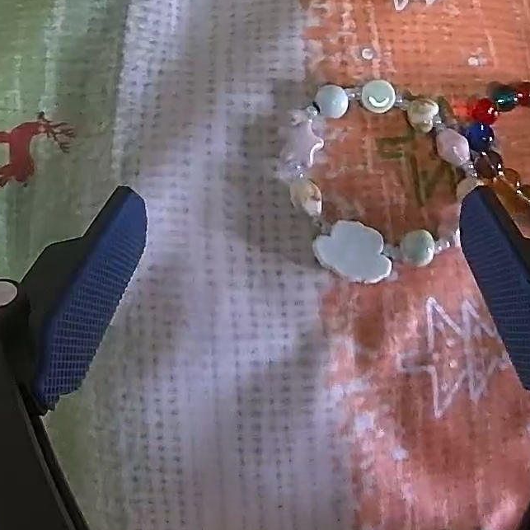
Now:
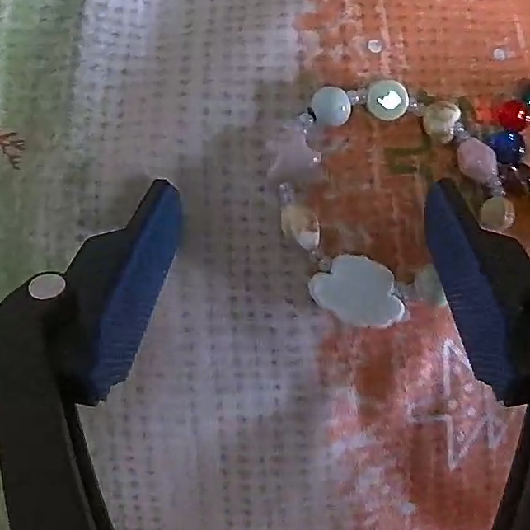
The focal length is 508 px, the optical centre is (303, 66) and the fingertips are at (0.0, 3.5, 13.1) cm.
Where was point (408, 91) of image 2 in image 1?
[395, 90]
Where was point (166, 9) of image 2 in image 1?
[194, 23]
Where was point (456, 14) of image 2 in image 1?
[435, 28]
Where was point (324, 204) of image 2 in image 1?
[326, 181]
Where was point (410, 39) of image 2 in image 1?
[396, 49]
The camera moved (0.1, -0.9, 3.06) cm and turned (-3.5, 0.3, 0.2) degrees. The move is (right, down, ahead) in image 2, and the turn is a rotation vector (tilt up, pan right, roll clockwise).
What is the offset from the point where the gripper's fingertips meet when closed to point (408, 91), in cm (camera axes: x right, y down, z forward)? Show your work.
Same point in image 1: (395, 90)
Lens distortion: small
Without the rotation = (395, 90) rotated by (3.5, -0.3, -0.2) degrees = (392, 59)
Shift in y = 59 − 91 = -32 px
Pixels from centre = 59 − 66 = -7 px
Depth = (focal length × move down − pixels from centre × move ahead) / shift = (508 × (-0.9) − (-7) × 3.06) / (-32) = (-457.2 − (-21.42)) / (-32) = -435.78 / (-32) = 13.6 cm
Right of the camera = (x − centre x) × depth / focal length = (408 − 303) × 13.6 / 508 = 2.8 cm
Down from the camera = (y − centre y) × depth / focal length = (91 − 66) × 13.6 / 508 = 0.7 cm
Offset = (right, down, depth) − fingertips = (2.8, 0.7, 13.6) − (0.0, 3.5, 13.1) = (2.8, -2.8, 0.5) cm
Between the fingers? no
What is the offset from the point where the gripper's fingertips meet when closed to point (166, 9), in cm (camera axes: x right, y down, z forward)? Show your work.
Same point in image 1: (194, 23)
Lens distortion: too large to triangulate
Depth by eye ≈ 14.2 cm
Right of the camera ≈ -4.0 cm
Down from the camera ≈ -1.6 cm
Offset = (right, down, depth) − fingertips = (-4.0, -1.6, 14.2) − (0.0, 3.5, 13.1) = (-4.0, -5.1, 1.1) cm
Between the fingers? no
